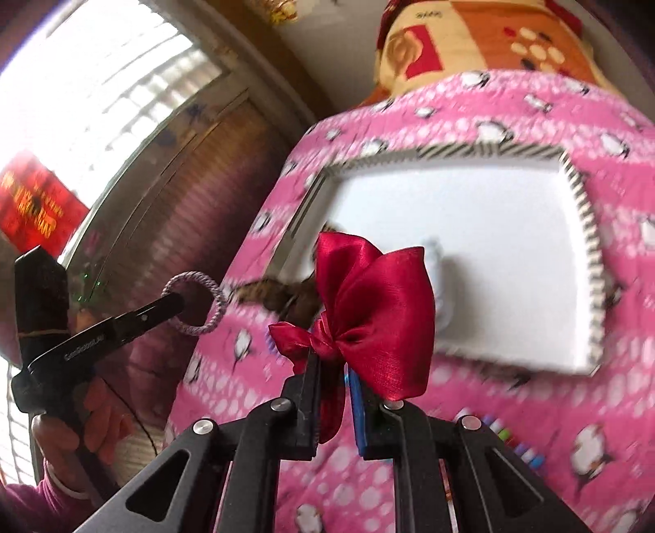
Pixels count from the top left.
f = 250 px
Question: Out of pixel column 146, row 153 and the red satin bow at column 376, row 310, which is closer in? Reply in plain English.
Answer: The red satin bow at column 376, row 310 is nearer.

Question: Please report the distance between the lens and pixel column 261, row 372. Reply in plain English.
Answer: Depth: 10.8 inches.

Question: How far apart are the red satin bow at column 376, row 310 and pixel column 339, row 313 in real space, point to point? Reply in plain English.
Answer: Looks like 0.7 inches.

Question: I need to know which is nearer the camera, pixel column 315, row 216 or pixel column 525, row 311. Reply in plain English.
Answer: pixel column 525, row 311

Question: Which would the camera see as farther away: pixel column 339, row 313 or pixel column 243, row 334? Reply in plain English.
Answer: Pixel column 243, row 334 sits farther back.

